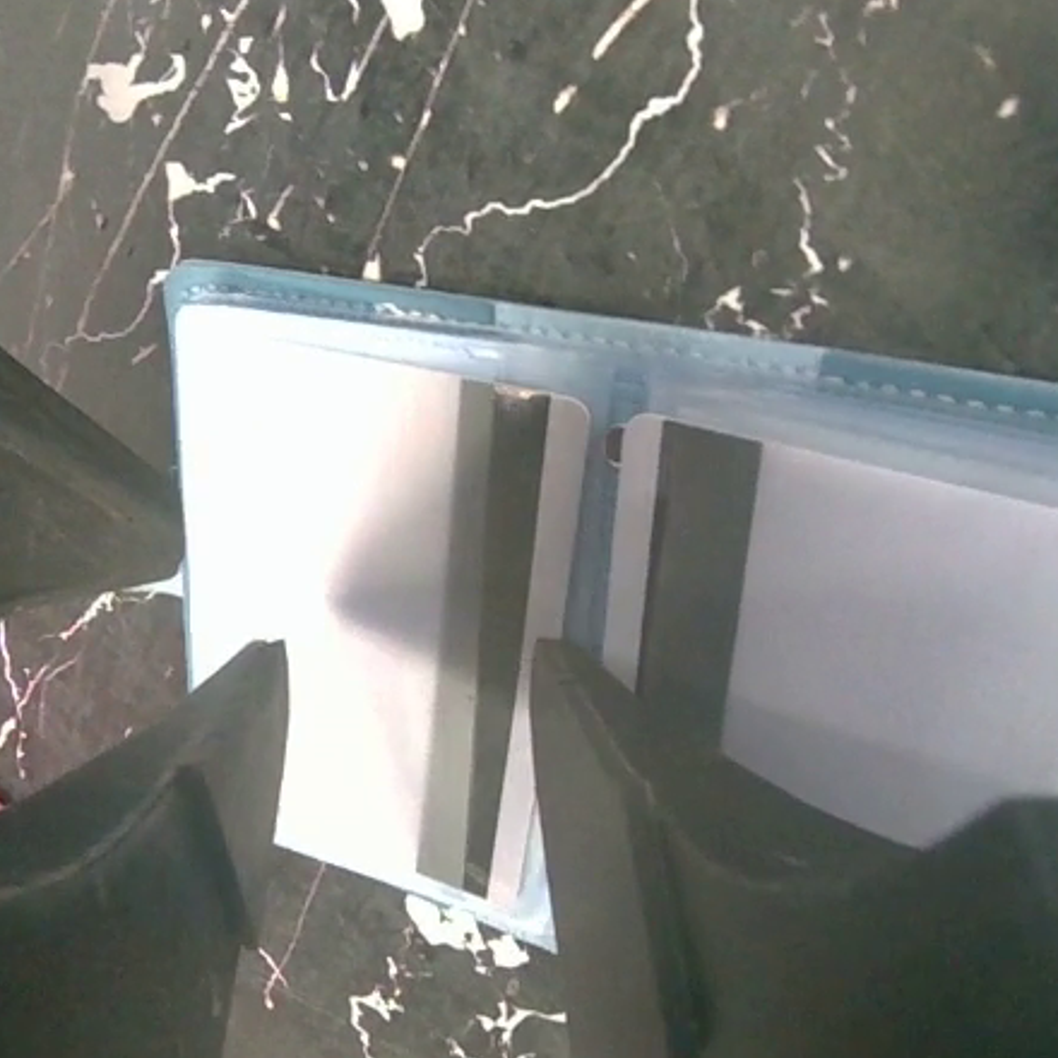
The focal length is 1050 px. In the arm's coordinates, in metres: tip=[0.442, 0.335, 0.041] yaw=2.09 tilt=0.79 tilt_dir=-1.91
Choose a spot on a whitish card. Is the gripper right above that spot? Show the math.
Whitish card: at (328, 544)
Where the gripper would land: (427, 615)
Gap right in the image ≈ -0.018 m
Gap up in the image ≈ 0.009 m
Image right, in the arm's axes = (cos(yaw), sin(yaw)) = (cos(2.09), sin(2.09)) = (-0.496, 0.868)
Image up, in the arm's axes = (-sin(yaw), cos(yaw)) = (-0.868, -0.496)
Move = gap right × image right + gap up × image up = -0.018 × (-0.496, 0.868) + 0.009 × (-0.868, -0.496) = (0.001, -0.020) m
Target = tip + move = (0.442, 0.335) + (0.001, -0.020) = (0.443, 0.315) m
Length of the move = √(0.001² + (-0.020)²) = 0.02002 m
Lined up (within 0.02 m)? 0.02002 ≥ 0.02, so no
